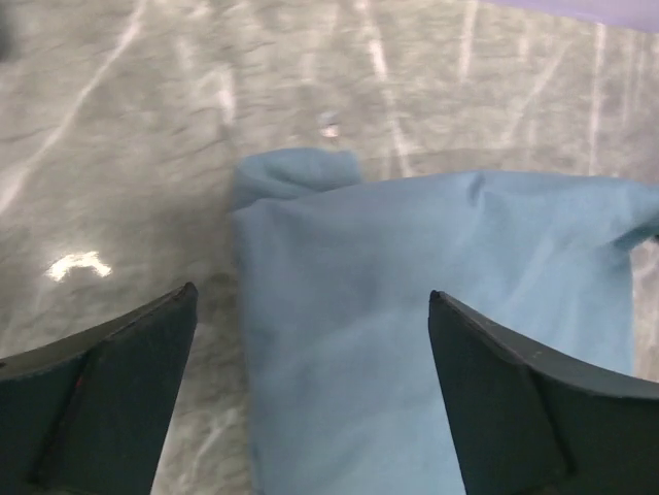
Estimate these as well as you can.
* **est. distance the surface at (324, 140) to the t-shirt seen at (412, 310):** 4.3 in
* **the surface at (649, 164) depth value:** 14.7 in
* **greater camera distance (the t-shirt seen at (412, 310), the surface at (561, 293)):** the surface at (561, 293)
* **the surface at (87, 97) camera range:** 7.2 in
* **the surface at (174, 450) z distance from camera:** 7.7 in
